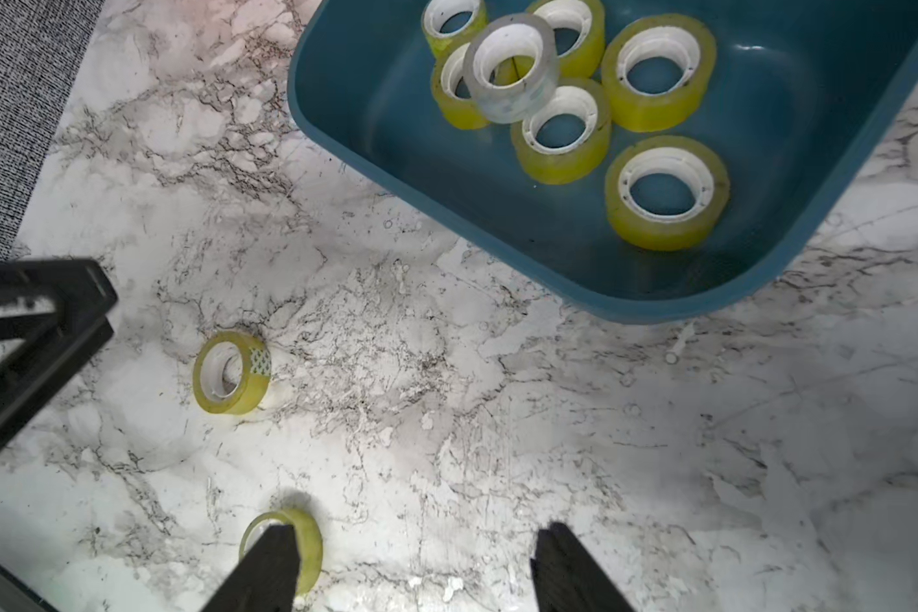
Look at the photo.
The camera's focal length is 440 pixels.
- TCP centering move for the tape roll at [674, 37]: Right 12.2 cm / up 10.3 cm
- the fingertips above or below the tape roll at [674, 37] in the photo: Below
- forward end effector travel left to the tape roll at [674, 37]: 17.9 cm
